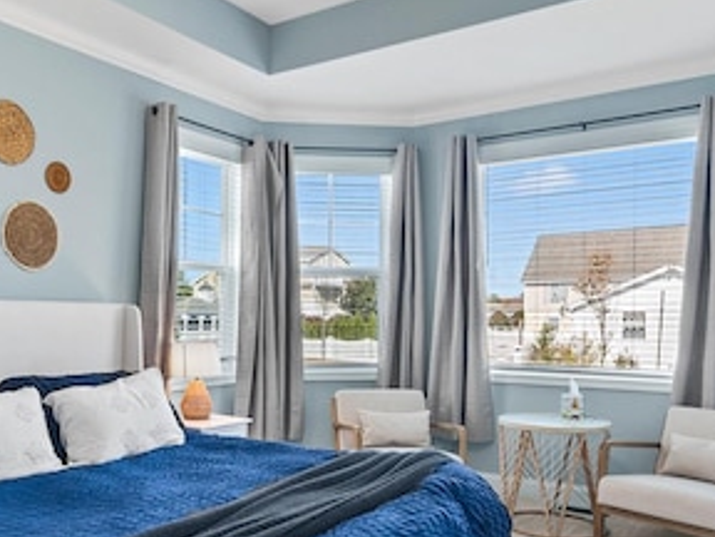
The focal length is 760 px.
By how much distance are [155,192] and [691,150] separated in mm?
3305

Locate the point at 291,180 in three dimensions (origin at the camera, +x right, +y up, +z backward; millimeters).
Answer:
(-491, 610, -5448)

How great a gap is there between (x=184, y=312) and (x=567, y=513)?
2790 mm

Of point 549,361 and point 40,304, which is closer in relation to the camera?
point 40,304

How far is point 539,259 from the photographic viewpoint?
566 centimetres

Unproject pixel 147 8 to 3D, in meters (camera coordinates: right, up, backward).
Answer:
(-1.07, 1.31, -3.84)

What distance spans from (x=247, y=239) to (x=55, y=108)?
5.46 feet

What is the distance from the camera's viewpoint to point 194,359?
433 centimetres

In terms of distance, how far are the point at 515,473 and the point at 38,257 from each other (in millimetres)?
3294

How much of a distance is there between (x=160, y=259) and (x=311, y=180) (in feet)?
5.72

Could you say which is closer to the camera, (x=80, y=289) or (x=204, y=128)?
(x=80, y=289)

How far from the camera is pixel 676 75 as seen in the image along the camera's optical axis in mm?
5137

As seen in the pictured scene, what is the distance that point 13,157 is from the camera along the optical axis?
361cm

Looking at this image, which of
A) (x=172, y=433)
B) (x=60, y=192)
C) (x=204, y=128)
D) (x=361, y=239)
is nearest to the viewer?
(x=172, y=433)

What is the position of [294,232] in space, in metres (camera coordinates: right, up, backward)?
(-0.47, 0.24, -5.39)

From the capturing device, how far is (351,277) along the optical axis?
5.83 metres

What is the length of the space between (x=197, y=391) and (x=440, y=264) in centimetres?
208

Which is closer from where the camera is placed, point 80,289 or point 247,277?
point 80,289

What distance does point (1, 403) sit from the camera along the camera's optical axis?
2.62 m

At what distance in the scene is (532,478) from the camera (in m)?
5.50

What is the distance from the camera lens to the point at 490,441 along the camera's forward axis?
5.47 metres

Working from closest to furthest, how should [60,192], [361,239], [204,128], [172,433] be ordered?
[172,433], [60,192], [204,128], [361,239]

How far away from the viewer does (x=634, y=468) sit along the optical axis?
202 inches
